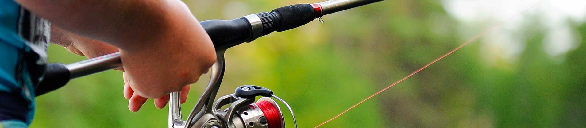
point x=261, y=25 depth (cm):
99
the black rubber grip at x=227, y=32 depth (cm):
95
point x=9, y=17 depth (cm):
75
